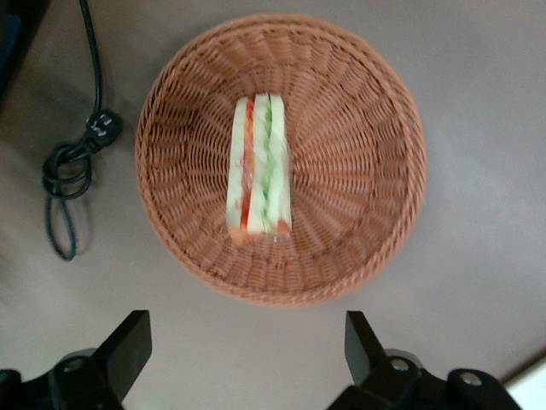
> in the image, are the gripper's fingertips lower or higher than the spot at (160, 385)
higher
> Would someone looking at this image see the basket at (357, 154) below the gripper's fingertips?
no
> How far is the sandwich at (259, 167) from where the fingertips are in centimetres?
16.3
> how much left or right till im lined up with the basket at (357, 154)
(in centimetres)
right by 10.1
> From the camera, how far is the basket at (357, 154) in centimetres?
35.2
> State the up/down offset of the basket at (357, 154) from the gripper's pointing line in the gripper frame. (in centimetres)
up by 7.8
